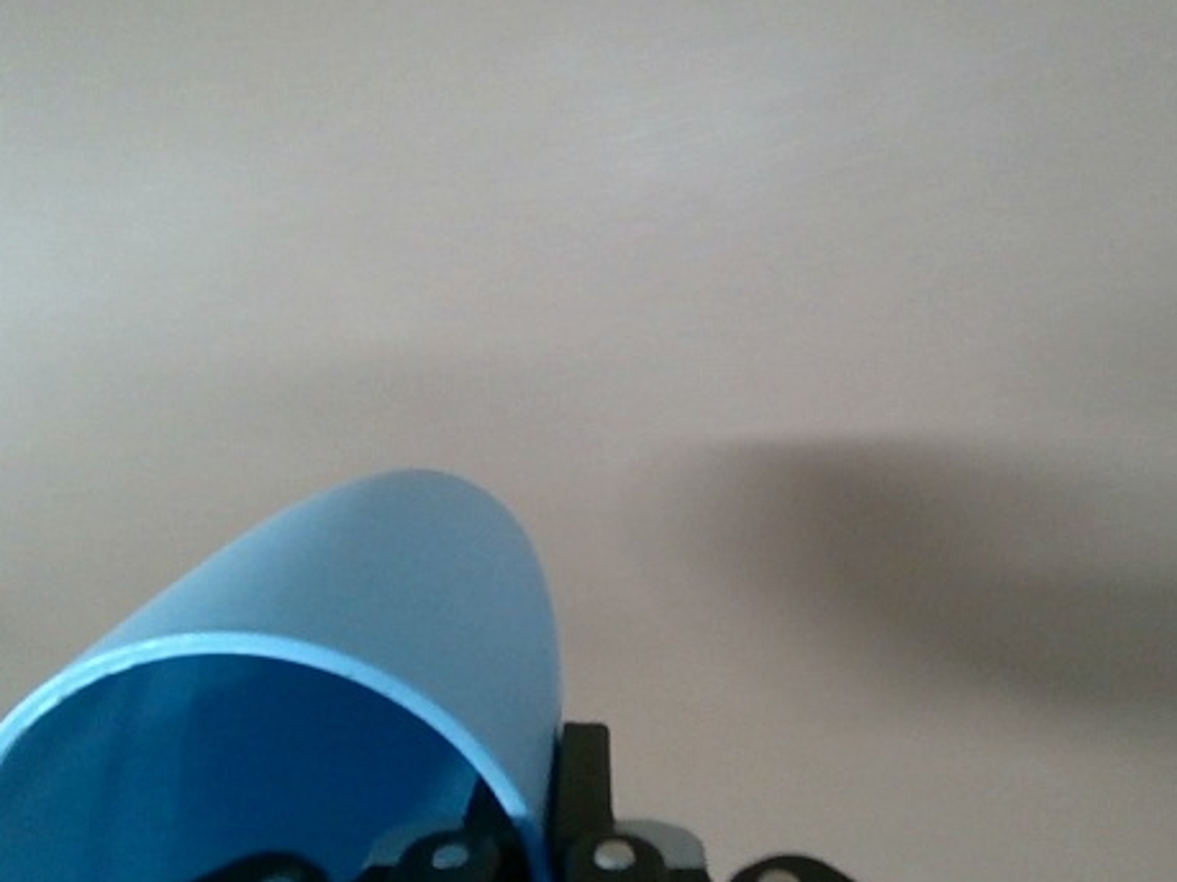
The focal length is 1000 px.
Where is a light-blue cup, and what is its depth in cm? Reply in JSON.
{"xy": [314, 698], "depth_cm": 19.5}
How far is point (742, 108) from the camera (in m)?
0.297
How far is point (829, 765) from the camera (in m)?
0.328
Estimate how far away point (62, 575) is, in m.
0.485
